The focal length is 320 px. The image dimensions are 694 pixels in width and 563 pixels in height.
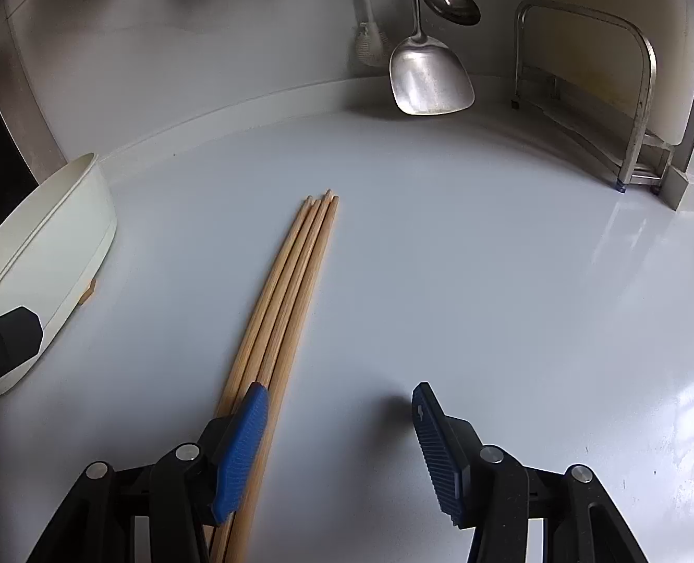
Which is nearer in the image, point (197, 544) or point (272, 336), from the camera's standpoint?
point (197, 544)

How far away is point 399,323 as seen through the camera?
149mm

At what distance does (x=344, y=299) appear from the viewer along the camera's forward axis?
0.164m

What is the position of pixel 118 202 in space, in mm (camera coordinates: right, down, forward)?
(-280, -107, 316)

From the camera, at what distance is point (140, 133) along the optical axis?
350 mm

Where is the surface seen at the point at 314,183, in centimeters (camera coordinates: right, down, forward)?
(-2.6, -7.8, 24.7)

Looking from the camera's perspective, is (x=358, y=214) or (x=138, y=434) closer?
(x=138, y=434)

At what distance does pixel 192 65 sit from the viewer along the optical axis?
0.304m

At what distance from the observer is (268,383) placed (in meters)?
0.134

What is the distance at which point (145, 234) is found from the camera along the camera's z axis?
244 millimetres

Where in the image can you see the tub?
(40,270)

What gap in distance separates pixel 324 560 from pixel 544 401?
4.33 inches

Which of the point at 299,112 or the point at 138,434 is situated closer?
the point at 138,434

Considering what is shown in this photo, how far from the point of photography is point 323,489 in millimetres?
102

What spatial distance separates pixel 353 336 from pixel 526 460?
0.314 ft

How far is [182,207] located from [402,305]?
0.728 ft

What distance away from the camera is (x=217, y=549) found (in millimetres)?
83

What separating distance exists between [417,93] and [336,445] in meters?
0.330
